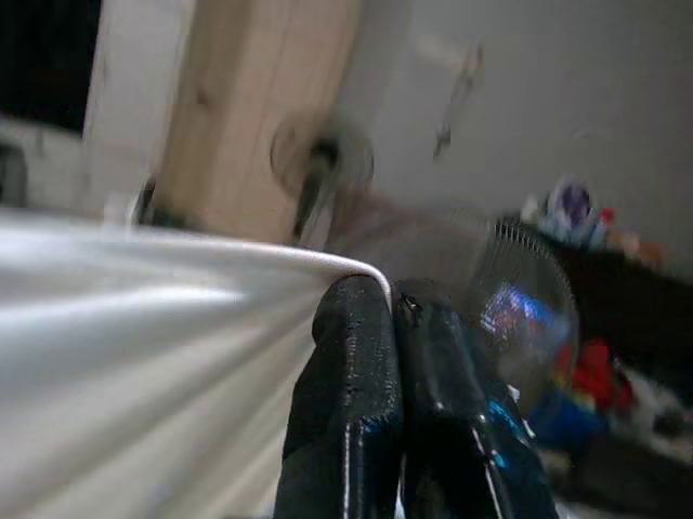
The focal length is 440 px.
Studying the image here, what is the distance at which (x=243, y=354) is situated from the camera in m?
0.109

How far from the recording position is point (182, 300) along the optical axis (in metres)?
0.105

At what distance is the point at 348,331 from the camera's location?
0.226 feet

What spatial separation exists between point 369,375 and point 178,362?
0.064 m

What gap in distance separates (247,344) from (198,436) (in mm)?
27

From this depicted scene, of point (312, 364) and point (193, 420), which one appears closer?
point (312, 364)

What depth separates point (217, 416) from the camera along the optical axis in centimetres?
11.1

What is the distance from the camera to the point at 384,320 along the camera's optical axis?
0.073 meters

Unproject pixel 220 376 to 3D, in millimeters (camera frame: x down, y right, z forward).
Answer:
(29, -32, 109)

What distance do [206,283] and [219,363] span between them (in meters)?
0.020

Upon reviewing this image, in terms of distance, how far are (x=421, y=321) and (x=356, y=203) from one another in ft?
2.733

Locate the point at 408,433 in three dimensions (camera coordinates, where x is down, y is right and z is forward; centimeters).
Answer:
(2.4, 0.8, 6.0)

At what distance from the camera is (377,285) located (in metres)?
0.089

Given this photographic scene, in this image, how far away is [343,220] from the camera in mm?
880

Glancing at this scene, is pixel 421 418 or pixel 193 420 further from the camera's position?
pixel 193 420

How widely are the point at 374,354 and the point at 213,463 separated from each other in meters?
0.071

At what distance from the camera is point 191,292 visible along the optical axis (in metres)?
0.105

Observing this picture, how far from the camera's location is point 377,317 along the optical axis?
74 mm

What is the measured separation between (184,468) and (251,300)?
0.156 ft

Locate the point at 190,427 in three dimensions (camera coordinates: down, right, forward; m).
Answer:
(0.043, -0.040, 0.110)
